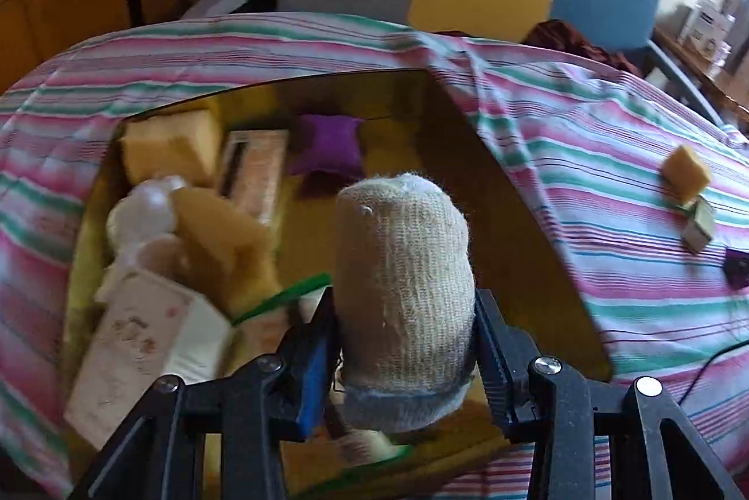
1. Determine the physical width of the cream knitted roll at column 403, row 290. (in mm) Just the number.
41
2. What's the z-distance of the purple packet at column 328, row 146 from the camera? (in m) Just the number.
0.252
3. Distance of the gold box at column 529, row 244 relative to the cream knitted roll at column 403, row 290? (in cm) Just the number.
13.6
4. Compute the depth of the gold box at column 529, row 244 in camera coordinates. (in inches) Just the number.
8.0
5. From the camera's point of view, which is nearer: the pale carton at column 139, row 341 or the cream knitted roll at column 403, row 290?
cream knitted roll
